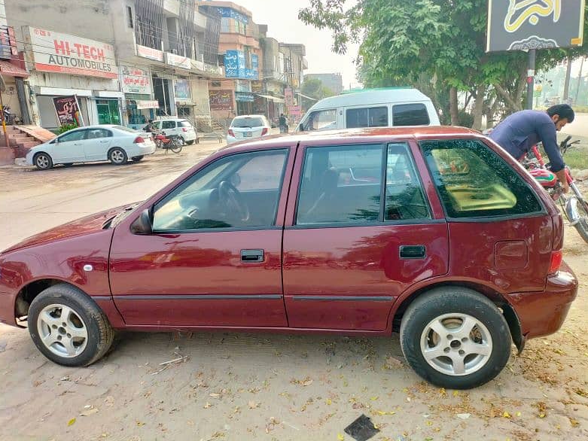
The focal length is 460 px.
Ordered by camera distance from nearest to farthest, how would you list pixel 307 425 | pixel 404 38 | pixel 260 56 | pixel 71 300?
pixel 307 425 → pixel 71 300 → pixel 404 38 → pixel 260 56

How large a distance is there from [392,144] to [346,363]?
1.54m

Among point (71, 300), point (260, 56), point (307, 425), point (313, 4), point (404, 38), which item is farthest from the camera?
point (260, 56)

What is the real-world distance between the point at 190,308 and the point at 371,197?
1.40 metres

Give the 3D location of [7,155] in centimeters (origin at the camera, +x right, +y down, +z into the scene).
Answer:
(-1165, -265, 1874)

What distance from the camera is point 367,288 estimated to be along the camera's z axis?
281 centimetres

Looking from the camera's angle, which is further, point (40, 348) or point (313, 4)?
point (313, 4)

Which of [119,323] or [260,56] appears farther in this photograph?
[260,56]

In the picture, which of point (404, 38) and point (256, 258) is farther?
point (404, 38)

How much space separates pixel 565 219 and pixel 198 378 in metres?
5.80

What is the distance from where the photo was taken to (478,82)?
1335cm

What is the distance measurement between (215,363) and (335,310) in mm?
1023

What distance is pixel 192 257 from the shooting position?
297 cm

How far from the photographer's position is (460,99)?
2644 centimetres

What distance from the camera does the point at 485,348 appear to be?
276 centimetres

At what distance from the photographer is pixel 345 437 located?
250 centimetres

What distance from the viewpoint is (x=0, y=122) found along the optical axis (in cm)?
1918

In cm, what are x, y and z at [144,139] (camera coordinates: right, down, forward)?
(-575, -311, 1769)

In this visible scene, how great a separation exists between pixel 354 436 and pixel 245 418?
641 millimetres

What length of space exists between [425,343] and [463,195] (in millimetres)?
938

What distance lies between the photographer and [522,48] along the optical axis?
34.1 feet

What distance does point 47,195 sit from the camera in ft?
36.9

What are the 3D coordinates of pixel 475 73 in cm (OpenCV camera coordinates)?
(518, -420, 1313)
